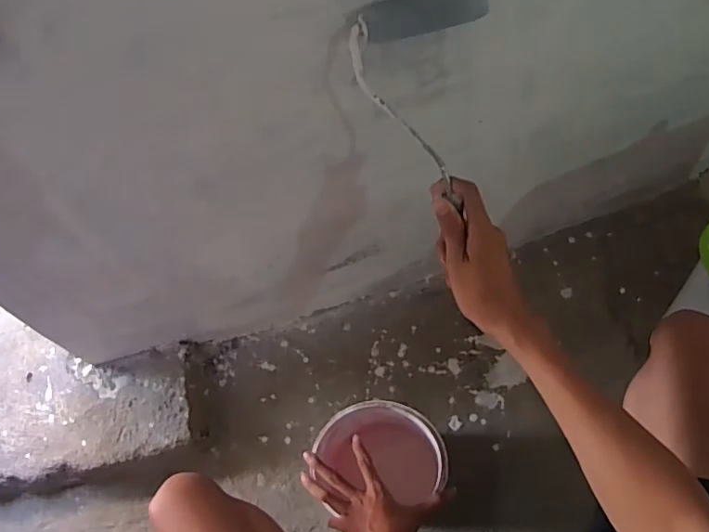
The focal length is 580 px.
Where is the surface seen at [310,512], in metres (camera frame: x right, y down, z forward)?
(-0.070, 0.381, 0.823)

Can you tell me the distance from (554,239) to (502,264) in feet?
1.659

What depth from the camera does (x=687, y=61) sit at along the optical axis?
0.651m

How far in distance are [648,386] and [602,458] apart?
171 millimetres

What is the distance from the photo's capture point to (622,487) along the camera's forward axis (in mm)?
395

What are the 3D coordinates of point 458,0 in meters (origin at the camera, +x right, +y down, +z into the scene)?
(0.088, -0.224, 0.446)

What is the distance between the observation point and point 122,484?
34.09 inches

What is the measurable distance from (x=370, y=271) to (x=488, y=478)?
1.210 feet

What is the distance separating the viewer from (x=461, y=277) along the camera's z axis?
50.0 cm

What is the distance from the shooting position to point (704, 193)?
958mm

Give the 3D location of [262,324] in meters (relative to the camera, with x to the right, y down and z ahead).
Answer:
(-0.153, 0.099, 0.948)

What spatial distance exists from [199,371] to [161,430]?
13.7 cm

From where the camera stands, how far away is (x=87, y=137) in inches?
19.32

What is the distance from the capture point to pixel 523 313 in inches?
19.67

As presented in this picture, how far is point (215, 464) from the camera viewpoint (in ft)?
2.872

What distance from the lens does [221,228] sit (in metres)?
0.667
